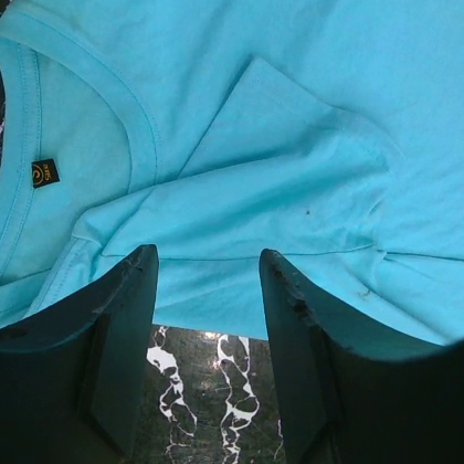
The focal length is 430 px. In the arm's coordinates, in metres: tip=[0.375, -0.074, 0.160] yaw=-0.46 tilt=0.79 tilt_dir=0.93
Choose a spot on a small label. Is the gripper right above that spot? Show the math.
Small label: pixel (46, 176)
Spot straight below the gripper: (172, 212)
Gap right in the picture ≈ -0.079 m
Gap up in the picture ≈ 0.024 m
Picture right, in the arm's axes = (cos(yaw), sin(yaw)) = (cos(-0.46), sin(-0.46)) = (0.896, -0.444)
Picture up, in the arm's axes = (-sin(yaw), cos(yaw)) = (0.444, 0.896)
Move = gap right × picture right + gap up × picture up = -0.079 × (0.896, -0.444) + 0.024 × (0.444, 0.896) = (-0.060, 0.057) m
Target = tip + move = (0.375, -0.074) + (-0.060, 0.057) = (0.315, -0.017) m
Distance to move = √((-0.060)² + 0.057²) = 0.083 m
Lined up (within 0.02 m)? 0.083 ≥ 0.02, so no
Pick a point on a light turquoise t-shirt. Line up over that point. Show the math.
Light turquoise t-shirt: pixel (338, 102)
Spot straight below the gripper: (172, 212)
Gap right in the picture ≈ 0.116 m
Gap up in the picture ≈ 0.076 m
Picture right, in the arm's axes = (cos(yaw), sin(yaw)) = (cos(-0.46), sin(-0.46)) = (0.896, -0.444)
Picture up, in the arm's axes = (-sin(yaw), cos(yaw)) = (0.444, 0.896)
Move = gap right × picture right + gap up × picture up = 0.116 × (0.896, -0.444) + 0.076 × (0.444, 0.896) = (0.138, 0.017) m
Target = tip + move = (0.375, -0.074) + (0.138, 0.017) = (0.513, -0.057) m
Distance to move = √(0.138² + 0.017²) = 0.139 m
Lined up before moving (within 0.02 m)? 0.139 ≥ 0.02, so no
